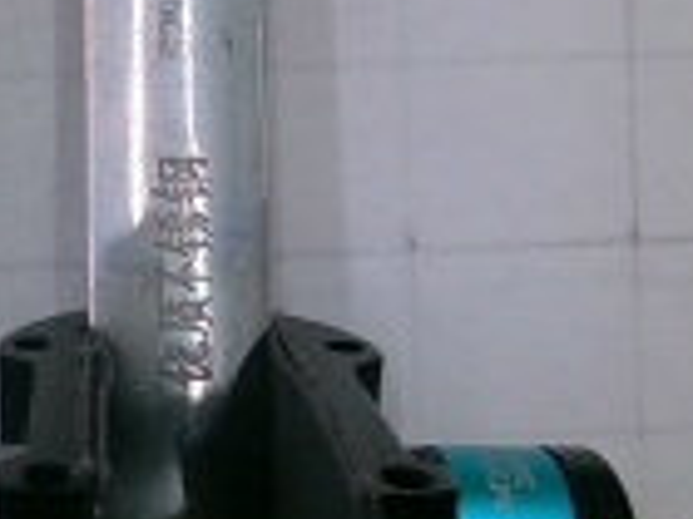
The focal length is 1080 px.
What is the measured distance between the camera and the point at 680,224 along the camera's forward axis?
125 mm

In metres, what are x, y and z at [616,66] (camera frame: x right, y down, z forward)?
(0.026, -0.020, 0.124)

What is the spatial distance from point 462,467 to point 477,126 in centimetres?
4.9

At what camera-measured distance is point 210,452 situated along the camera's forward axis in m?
0.086

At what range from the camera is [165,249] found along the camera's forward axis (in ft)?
0.286

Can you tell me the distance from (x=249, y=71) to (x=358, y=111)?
0.027m

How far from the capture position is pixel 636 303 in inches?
4.85

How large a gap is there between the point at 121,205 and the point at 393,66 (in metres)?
0.040

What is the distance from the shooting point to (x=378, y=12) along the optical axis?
0.384 ft

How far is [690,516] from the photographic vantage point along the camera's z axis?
0.124 metres

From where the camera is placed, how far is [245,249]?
90 mm

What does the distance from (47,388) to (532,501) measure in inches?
1.40

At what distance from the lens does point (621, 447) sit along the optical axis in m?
0.122

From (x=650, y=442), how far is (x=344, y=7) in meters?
0.056

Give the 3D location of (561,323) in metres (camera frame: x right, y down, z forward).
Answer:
(0.021, 0.007, 0.121)

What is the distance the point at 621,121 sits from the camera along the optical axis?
0.405ft

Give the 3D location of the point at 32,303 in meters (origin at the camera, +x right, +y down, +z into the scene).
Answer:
(-0.032, 0.004, 0.106)
